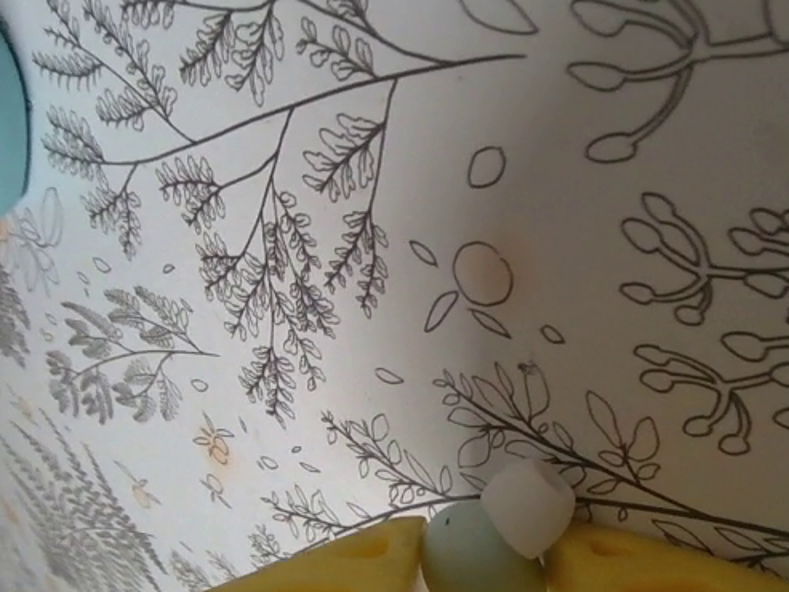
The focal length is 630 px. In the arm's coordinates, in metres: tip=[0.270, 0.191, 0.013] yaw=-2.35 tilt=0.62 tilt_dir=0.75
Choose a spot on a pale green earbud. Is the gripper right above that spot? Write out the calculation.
Pale green earbud: at (480, 578)
Where the gripper would land: (492, 543)
Offset right in the picture ~ 0.004 m
Offset up in the picture ~ 0.003 m
Picture right, in the arm's axes = (cos(yaw), sin(yaw)) = (cos(-2.35), sin(-2.35)) = (-0.703, -0.711)
Picture up, in the arm's axes = (-sin(yaw), cos(yaw)) = (0.711, -0.703)
Move = offset right * picture right + offset up * picture up = 0.004 * (-0.703, -0.711) + 0.003 * (0.711, -0.703) = (-0.001, -0.005) m
Goal = tip + move = (0.270, 0.191) + (-0.001, -0.005) = (0.269, 0.186) m
Distance to move = sqrt((-0.001)**2 + (-0.005)**2) = 0.005 m
Lined up (within 0.02 m)? 0.005 < 0.02, so yes
